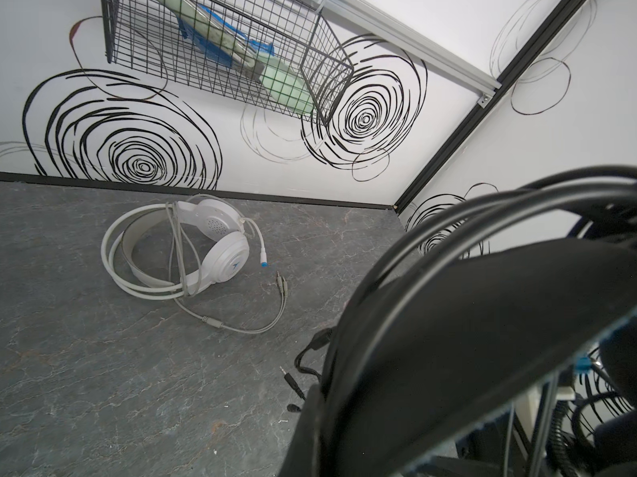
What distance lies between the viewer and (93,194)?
0.522m

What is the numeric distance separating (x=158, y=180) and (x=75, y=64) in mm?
223

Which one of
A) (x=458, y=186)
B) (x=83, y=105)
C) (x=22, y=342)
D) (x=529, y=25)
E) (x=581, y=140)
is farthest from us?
(x=458, y=186)

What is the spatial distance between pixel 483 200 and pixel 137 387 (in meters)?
0.472

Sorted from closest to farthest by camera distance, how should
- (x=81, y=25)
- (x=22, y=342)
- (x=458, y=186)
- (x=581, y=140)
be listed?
1. (x=22, y=342)
2. (x=81, y=25)
3. (x=581, y=140)
4. (x=458, y=186)

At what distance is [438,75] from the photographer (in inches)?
24.26

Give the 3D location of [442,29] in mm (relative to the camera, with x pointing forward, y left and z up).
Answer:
(533, -250, 394)

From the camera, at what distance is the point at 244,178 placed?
684 mm

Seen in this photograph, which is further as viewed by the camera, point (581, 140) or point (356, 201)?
point (356, 201)

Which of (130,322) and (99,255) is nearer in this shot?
(130,322)

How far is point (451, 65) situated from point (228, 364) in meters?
0.722

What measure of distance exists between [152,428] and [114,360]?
0.105 meters

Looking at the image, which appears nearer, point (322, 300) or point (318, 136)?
point (322, 300)

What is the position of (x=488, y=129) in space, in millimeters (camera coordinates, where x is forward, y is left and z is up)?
(713, -465, 277)

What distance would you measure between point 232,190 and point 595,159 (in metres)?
0.811

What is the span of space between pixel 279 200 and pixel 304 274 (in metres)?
0.223

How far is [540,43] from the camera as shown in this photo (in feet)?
1.962

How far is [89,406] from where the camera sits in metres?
0.354

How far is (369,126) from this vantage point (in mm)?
678

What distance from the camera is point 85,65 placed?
1.437 feet

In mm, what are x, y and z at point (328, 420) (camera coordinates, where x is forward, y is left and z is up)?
(69, -3, -45)

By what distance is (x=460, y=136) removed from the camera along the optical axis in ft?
2.500

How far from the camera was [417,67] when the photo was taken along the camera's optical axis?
1.930 feet
